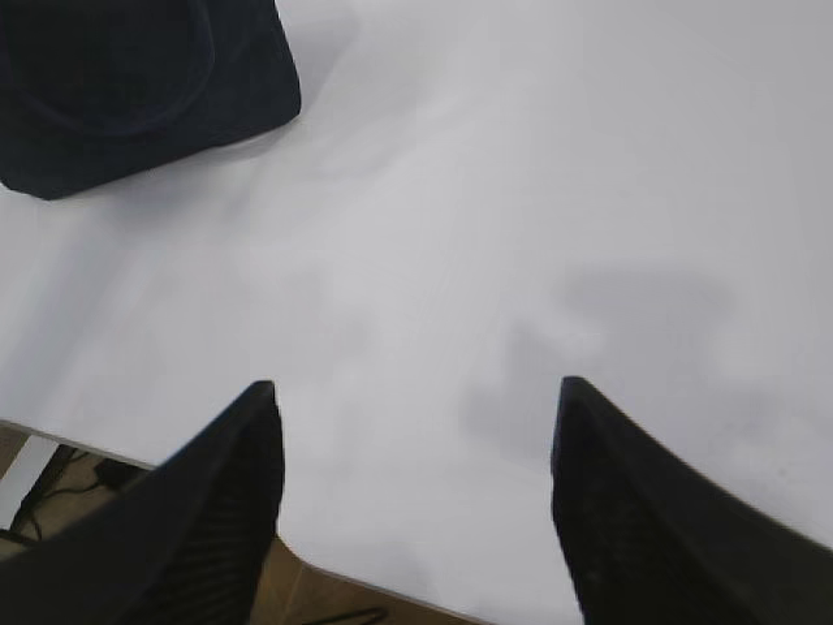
Input: Tell me the sideways distance I'd have to cover to line up with the bag at (73, 124).
A. 22.1 centimetres to the left
B. 22.1 centimetres to the right
Output: A
Input: What's the distance to the bag at (73, 124) from the camera position?
A. 43.2 centimetres
B. 19.9 centimetres
Output: A
